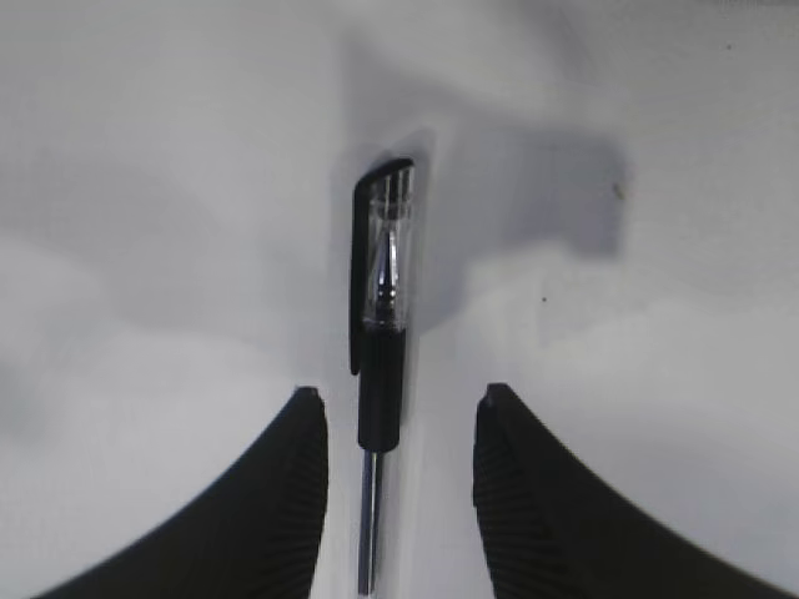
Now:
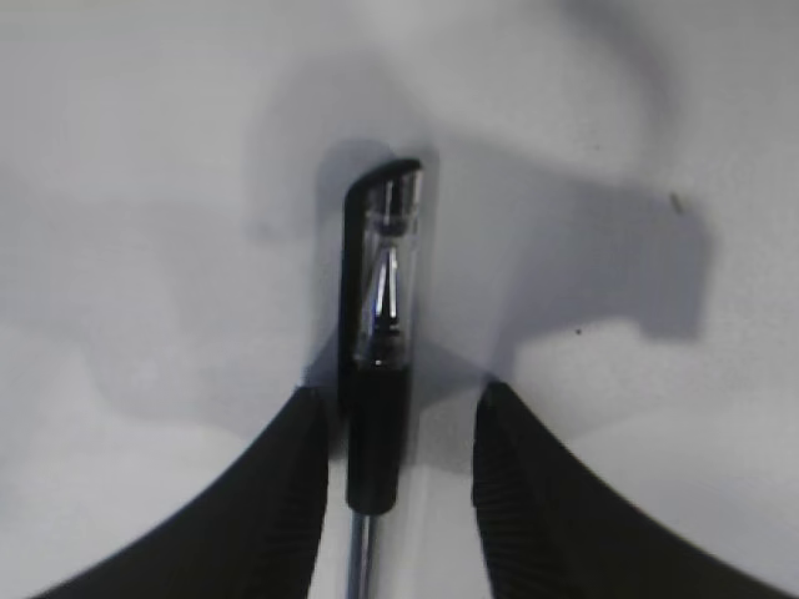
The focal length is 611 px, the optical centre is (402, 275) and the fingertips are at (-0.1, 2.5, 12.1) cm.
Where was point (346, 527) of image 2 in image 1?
[357, 466]
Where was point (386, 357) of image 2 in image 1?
[388, 318]
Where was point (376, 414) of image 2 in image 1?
[381, 367]
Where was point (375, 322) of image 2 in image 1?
[379, 290]
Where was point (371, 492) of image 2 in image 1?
[378, 433]
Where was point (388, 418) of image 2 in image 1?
[391, 370]
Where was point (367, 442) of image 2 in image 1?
[374, 391]
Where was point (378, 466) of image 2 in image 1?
[384, 411]
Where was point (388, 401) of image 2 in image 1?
[391, 356]
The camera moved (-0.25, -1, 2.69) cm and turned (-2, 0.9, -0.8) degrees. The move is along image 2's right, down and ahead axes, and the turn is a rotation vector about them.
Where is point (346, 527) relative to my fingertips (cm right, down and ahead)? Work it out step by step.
Match in image 1: (357, 466)
Lens distortion: small
Corrected for the turn = (357, 466) rotated by (2, -0.9, 0.8) degrees = (345, 442)
Disparity in y = 442 − 527 = -85 px
Pixels from centre = 442 − 275 = 167 px
Depth = (focal length × move down − pixels from centre × move ahead) ÷ disparity = (611 × (-1) − 167 × 2.69) ÷ (-85) = (-611 − 449.23) ÷ (-85) = -1060.23 ÷ (-85) = 12.5 cm
Right of the camera = (x − centre x) × depth ÷ focal length = (346 − 402) × 12.5 ÷ 611 = -1.1 cm
Down from the camera = (y − centre y) × depth ÷ focal length = (527 − 275) × 12.5 ÷ 611 = 5.2 cm
From the fingertips = (right, down, depth) − fingertips = (-1.1, 5.2, 12.5) − (-0.1, 2.5, 12.1) = (-1.0, 2.7, 0.4) cm
Between the fingers? no
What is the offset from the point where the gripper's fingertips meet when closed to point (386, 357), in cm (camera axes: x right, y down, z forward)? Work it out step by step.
Match in image 1: (388, 318)
Lens distortion: small
Corrected for the turn = (388, 318) rotated by (2, -0.9, 0.8) degrees = (378, 296)
Disparity in y = 296 − 357 = -61 px
Pixels from centre = 296 − 275 = 21 px
Depth = (focal length × move down − pixels from centre × move ahead) ÷ disparity = (611 × (-1) − 21 × 2.69) ÷ (-61) = (-611 − 56.49) ÷ (-61) = -667.49 ÷ (-61) = 10.9 cm
Right of the camera = (x − centre x) × depth ÷ focal length = (386 − 402) × 10.9 ÷ 611 = -0.3 cm
Down from the camera = (y − centre y) × depth ÷ focal length = (357 − 275) × 10.9 ÷ 611 = 1.5 cm
From the fingertips = (right, down, depth) − fingertips = (-0.3, 1.5, 10.9) − (-0.1, 2.5, 12.1) = (-0.2, -1.0, -1.2) cm
Between the fingers? maybe
